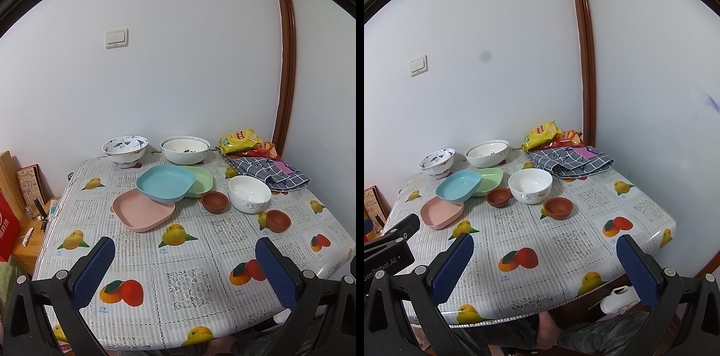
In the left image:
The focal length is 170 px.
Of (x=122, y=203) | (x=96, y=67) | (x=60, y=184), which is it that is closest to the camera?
(x=122, y=203)

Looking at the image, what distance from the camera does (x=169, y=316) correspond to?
204 mm

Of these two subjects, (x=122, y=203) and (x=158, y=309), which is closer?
(x=158, y=309)

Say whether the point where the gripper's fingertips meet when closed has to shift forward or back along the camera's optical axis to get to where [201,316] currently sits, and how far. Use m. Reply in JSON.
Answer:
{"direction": "forward", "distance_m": 0.076}

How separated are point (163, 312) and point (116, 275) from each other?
0.372 feet

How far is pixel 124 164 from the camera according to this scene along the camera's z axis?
0.597 metres

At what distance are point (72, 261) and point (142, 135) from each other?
0.563 meters

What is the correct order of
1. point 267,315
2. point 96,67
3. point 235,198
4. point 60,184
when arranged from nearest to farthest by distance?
point 267,315
point 235,198
point 96,67
point 60,184

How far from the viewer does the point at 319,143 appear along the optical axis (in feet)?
1.753

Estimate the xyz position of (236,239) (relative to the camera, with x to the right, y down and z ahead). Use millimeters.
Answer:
(129, 135, 342)

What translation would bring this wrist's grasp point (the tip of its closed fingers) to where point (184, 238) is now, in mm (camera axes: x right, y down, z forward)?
(7, 86, 221)

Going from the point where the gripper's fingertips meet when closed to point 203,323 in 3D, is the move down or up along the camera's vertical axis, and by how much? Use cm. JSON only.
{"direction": "down", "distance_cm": 18.5}

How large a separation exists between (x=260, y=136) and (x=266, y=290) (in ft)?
2.525

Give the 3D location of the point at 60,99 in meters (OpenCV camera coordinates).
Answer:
(-0.507, -0.349, 0.537)

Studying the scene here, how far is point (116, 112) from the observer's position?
2.073 feet

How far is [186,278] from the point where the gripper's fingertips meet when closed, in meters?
0.196

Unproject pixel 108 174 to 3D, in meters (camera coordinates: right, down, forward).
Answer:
(-0.251, -0.015, 0.573)

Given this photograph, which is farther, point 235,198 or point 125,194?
point 125,194

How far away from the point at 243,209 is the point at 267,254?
1.086 ft

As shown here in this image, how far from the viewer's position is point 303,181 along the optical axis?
0.485m

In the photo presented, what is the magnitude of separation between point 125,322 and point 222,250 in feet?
0.782

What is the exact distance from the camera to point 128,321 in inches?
7.46

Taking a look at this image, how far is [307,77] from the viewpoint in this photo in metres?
0.508

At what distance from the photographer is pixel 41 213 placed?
0.569m

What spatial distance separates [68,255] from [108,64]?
66.3 centimetres

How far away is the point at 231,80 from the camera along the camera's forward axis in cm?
64.0

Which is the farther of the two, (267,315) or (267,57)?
(267,57)
